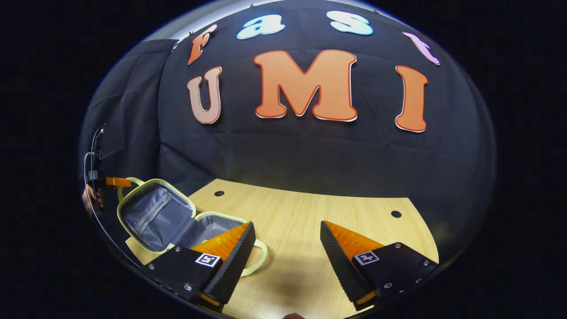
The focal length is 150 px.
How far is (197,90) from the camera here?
1.758ft

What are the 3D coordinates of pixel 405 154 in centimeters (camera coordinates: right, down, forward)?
(49.4, -4.6, 42.4)

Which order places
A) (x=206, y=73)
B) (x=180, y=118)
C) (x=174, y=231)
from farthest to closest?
1. (x=180, y=118)
2. (x=206, y=73)
3. (x=174, y=231)

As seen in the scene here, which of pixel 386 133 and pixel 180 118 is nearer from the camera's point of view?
pixel 386 133

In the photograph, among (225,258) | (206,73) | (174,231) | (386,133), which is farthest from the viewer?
(206,73)

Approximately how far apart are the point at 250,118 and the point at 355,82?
0.433 m

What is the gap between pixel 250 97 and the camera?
0.500 metres

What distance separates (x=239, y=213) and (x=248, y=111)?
0.478 meters

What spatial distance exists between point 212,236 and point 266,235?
19.5 centimetres

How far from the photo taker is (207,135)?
657mm

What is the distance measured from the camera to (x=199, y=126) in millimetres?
642

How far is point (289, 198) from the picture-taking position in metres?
0.635

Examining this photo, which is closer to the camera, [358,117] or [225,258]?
[225,258]

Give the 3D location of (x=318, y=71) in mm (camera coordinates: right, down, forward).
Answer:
(115, -364, 379)

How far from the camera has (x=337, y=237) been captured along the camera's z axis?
0.108 meters

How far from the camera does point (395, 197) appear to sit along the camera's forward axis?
1.749 ft

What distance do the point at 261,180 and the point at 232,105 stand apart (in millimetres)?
433

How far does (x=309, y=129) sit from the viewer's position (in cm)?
50.4

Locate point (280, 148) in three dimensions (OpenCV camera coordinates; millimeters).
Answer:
(-18, -77, 581)

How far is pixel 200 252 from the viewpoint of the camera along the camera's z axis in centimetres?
7.0

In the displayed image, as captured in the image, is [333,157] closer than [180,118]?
Yes

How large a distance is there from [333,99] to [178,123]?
879mm

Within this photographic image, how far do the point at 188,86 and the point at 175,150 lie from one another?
48.4 cm
